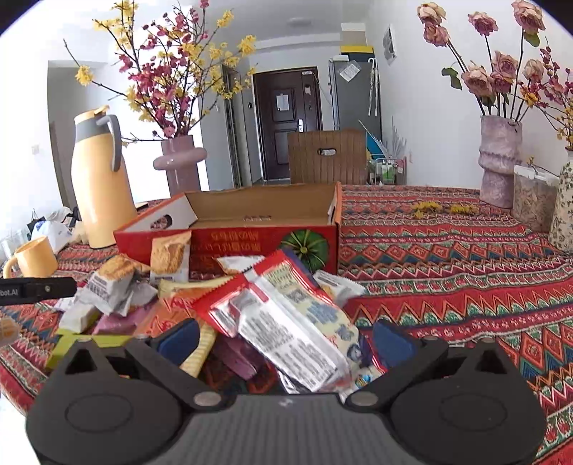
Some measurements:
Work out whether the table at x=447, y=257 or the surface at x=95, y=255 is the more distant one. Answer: the surface at x=95, y=255
